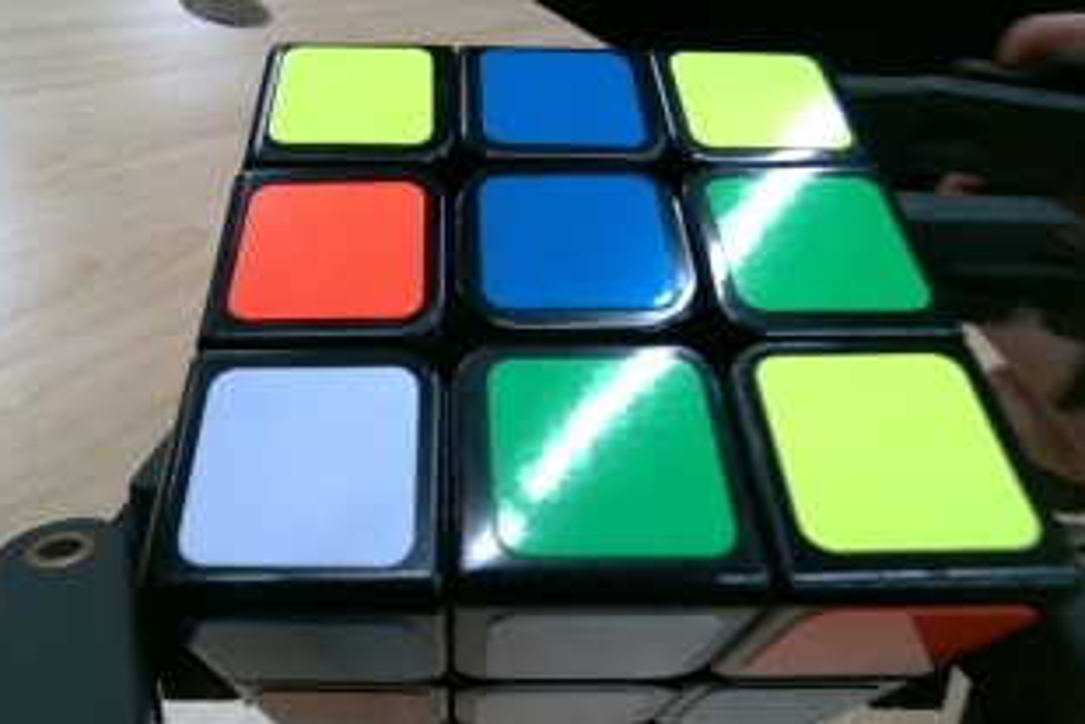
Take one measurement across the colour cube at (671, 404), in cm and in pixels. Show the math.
Real size ≈ 7.0 cm
Opposite edges: (187, 394), (995, 412)
Apparent size = √((995 - 187)² + (412 - 394)²) = 808 px
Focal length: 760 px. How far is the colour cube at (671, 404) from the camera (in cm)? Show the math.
Depth = focal length × real size / apparent size = 760 × 7.0 / 808 = 6.6 cm
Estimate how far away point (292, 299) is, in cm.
7.3
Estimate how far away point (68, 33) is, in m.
0.355
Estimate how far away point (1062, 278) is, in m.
0.133
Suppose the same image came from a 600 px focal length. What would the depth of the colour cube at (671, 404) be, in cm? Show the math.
Depth = focal length × real size / apparent size = 600 × 7.0 / 808 = 5.2 cm
